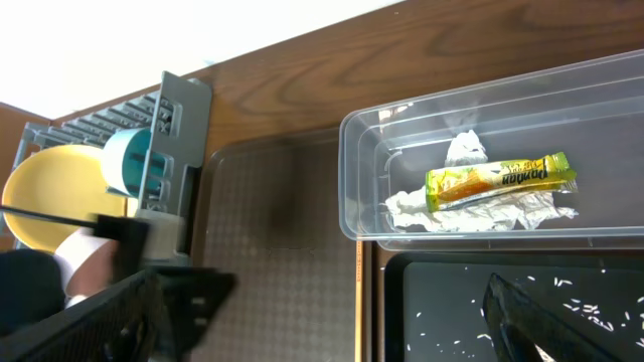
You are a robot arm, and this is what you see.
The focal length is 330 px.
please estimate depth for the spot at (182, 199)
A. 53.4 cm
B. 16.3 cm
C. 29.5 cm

A.

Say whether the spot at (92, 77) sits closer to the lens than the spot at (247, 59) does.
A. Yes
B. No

B.

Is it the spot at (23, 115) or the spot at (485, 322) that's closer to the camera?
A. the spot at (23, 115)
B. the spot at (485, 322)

B.

